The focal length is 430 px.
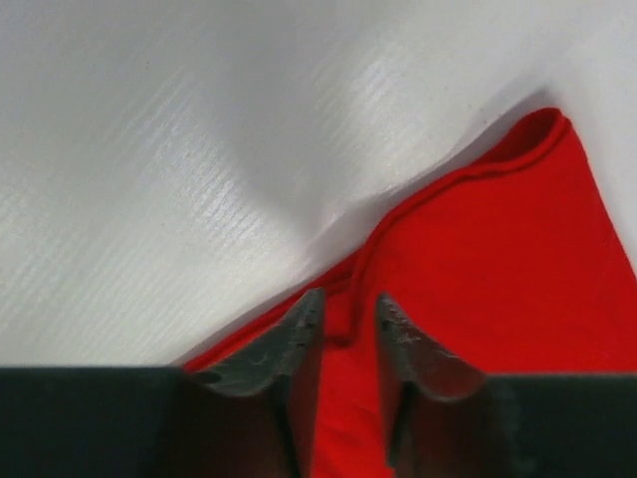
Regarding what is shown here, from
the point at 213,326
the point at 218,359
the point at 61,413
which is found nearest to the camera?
the point at 61,413

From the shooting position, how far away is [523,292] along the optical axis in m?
0.192

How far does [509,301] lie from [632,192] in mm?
70

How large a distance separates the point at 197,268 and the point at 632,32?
17.6cm

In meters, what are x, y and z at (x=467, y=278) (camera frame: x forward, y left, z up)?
(0.184, -0.066, -0.017)

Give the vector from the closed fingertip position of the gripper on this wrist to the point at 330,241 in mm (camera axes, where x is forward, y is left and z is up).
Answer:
(22, 5, 19)

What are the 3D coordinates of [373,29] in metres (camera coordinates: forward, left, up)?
(0.128, -0.017, 0.063)

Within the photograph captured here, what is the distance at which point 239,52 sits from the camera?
0.424 feet

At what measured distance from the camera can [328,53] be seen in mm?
131

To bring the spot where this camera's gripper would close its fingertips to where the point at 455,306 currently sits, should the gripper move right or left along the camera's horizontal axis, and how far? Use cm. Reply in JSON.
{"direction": "right", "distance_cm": 5.3}

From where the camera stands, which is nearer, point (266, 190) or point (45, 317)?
point (266, 190)

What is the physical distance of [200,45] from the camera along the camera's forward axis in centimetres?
12.7

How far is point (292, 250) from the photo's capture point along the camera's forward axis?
0.171 metres

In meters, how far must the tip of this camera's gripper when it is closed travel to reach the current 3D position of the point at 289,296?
0.043

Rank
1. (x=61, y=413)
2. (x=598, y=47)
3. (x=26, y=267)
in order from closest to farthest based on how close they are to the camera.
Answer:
(x=61, y=413) → (x=598, y=47) → (x=26, y=267)

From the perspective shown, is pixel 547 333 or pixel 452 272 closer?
pixel 452 272

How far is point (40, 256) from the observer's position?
0.163 meters

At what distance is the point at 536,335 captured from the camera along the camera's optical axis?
0.209m

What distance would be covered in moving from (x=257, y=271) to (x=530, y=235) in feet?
0.378

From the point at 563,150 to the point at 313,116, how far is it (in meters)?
0.091

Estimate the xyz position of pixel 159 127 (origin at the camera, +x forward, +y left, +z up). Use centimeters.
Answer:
(14.0, 5.0, 3.5)

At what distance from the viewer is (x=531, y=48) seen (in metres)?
0.134

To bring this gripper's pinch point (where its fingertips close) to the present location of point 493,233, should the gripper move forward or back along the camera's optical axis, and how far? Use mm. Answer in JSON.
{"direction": "forward", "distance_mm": 24}

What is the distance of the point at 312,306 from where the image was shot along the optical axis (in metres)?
0.156

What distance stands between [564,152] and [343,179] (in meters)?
0.081

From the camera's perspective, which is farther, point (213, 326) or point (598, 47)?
point (213, 326)

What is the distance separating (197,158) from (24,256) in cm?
7.5
